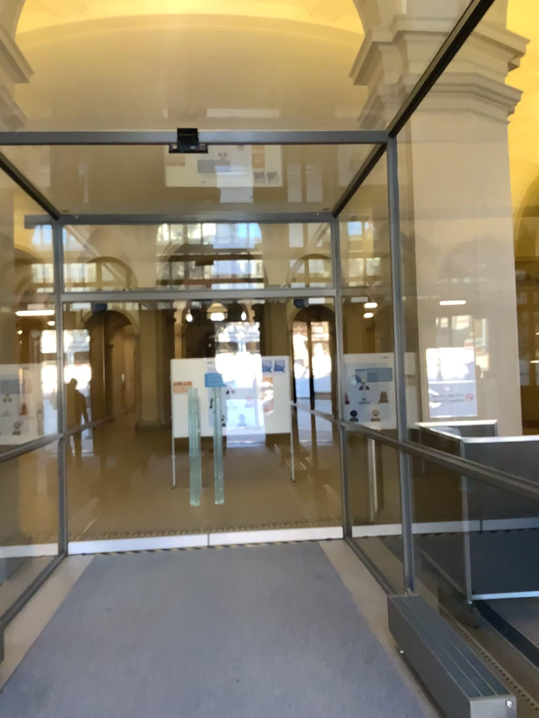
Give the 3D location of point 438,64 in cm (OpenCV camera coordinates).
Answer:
(91, -154, 324)

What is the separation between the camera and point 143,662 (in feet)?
11.1

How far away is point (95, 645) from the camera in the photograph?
360 centimetres

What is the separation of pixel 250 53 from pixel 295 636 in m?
3.29

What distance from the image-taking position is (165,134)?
3.99 metres

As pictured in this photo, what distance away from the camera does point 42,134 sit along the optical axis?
391 centimetres

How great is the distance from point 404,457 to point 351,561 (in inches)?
56.2

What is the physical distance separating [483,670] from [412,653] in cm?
46

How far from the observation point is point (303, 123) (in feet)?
13.1

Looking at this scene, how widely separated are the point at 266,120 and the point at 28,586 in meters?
3.80

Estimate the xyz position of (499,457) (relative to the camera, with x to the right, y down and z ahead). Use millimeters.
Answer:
(1581, 725, 4109)

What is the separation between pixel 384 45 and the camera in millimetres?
3061

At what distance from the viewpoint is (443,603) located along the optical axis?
412 centimetres

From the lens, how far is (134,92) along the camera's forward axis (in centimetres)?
345

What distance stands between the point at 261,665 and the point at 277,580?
1.25 metres

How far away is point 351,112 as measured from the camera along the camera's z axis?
3.84 meters

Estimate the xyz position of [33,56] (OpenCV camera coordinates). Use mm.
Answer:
(-1177, -1481, 3016)

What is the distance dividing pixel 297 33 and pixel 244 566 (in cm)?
385
